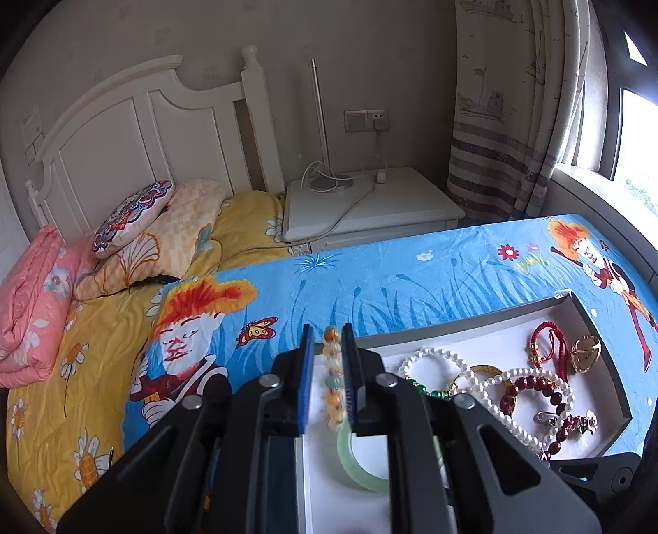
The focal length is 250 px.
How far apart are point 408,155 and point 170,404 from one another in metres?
1.07

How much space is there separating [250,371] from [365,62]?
979 mm

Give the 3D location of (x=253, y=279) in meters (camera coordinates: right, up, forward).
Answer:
(-0.089, -0.011, 0.299)

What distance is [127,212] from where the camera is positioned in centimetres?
58.4

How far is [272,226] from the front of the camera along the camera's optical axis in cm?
71.3

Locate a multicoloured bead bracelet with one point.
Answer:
(332, 382)

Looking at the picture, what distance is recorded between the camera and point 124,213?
0.59m

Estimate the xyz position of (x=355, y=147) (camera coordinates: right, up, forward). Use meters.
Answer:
(0.106, 0.471, 0.887)

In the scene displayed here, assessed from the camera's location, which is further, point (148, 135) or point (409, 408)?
point (148, 135)

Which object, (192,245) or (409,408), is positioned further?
(192,245)

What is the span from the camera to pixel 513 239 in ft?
0.99

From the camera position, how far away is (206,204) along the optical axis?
743 mm

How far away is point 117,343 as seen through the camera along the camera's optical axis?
0.43 metres

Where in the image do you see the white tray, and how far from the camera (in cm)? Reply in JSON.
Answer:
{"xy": [453, 327], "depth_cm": 18.8}

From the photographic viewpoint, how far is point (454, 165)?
70.4cm

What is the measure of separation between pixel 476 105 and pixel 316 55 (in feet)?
1.82

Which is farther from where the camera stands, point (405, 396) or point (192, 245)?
point (192, 245)

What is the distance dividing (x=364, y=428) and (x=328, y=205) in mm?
719

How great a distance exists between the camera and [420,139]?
88.4cm
